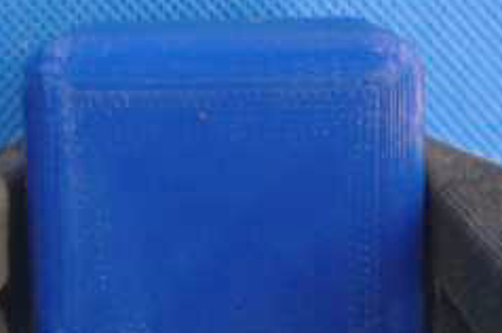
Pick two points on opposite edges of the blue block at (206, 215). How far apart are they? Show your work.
Real span ~ 4.0 cm
Edge pixels: (30, 219), (424, 211)
Apparent span = sqrt((424 - 30)**2 + (219 - 211)**2) = 394 px
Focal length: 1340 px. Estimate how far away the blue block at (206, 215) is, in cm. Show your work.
Distance = focal length * real span / apparent span = 1340 * 4.0 / 394 = 13.6 cm
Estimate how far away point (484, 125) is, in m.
0.19
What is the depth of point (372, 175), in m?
0.13
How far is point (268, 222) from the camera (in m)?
0.13
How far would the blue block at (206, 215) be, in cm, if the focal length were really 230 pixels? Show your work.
Distance = focal length * real span / apparent span = 230 * 4.0 / 394 = 2.3 cm
